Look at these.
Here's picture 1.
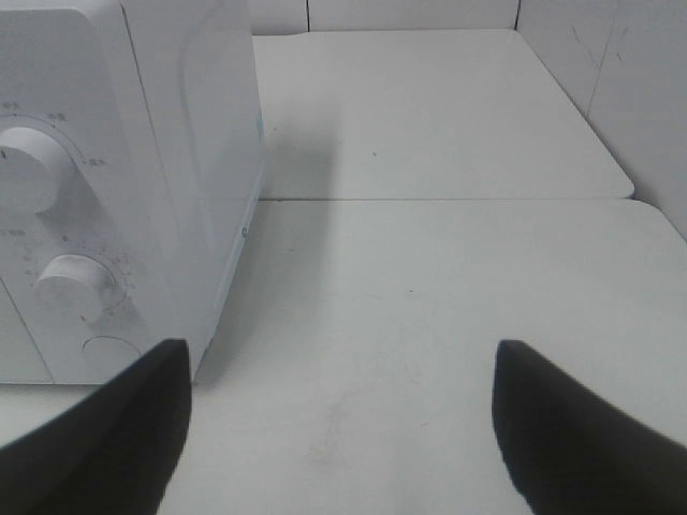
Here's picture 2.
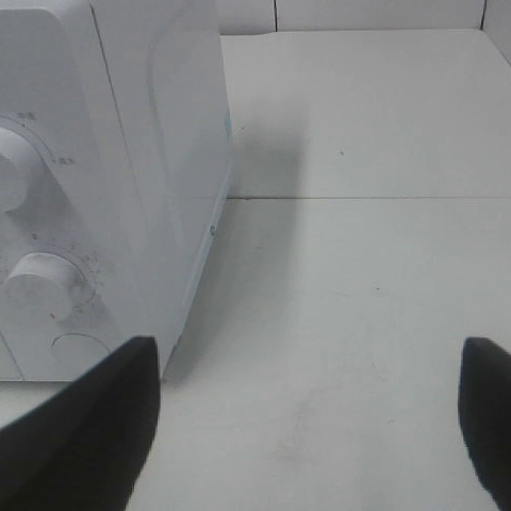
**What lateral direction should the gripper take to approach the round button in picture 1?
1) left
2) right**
1) left

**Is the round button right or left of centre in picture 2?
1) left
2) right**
1) left

